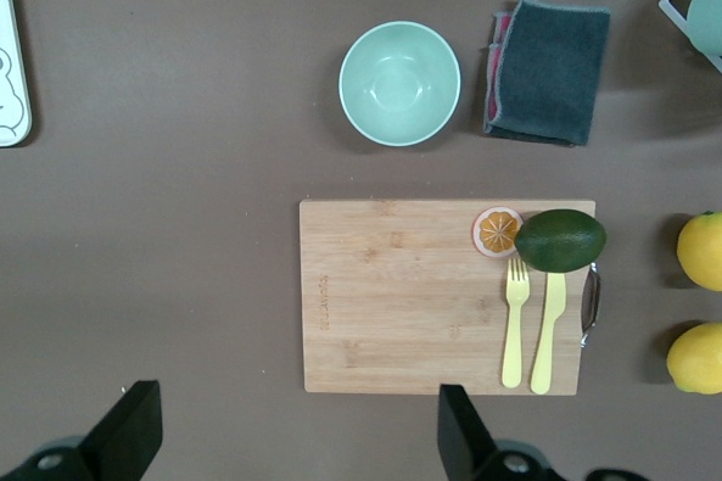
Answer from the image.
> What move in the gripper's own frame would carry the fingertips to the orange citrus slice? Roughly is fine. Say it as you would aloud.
nineteen centimetres to the right; one centimetre up; thirty-six centimetres forward
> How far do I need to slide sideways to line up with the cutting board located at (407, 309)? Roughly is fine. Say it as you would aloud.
ten centimetres to the right
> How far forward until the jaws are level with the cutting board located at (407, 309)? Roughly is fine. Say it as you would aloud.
thirty-eight centimetres
